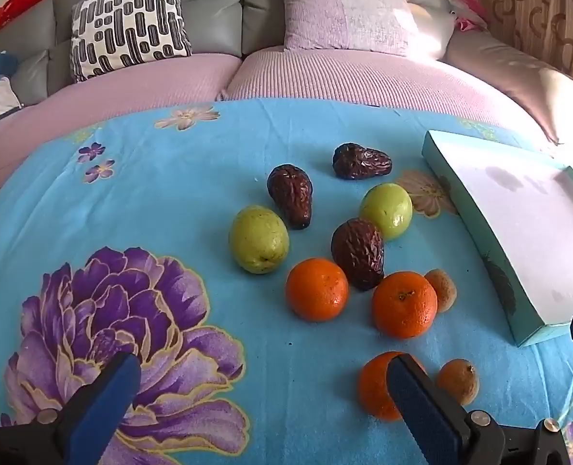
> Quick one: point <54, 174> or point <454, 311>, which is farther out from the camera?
Point <54, 174>.
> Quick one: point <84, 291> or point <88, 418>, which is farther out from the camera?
Point <84, 291>.
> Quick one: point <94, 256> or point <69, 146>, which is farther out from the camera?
Point <69, 146>.
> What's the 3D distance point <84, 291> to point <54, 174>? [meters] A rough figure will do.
Around 0.22 meters.
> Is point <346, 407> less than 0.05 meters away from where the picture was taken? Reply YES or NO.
NO.
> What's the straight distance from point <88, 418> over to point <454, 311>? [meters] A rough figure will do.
Around 0.20 meters.
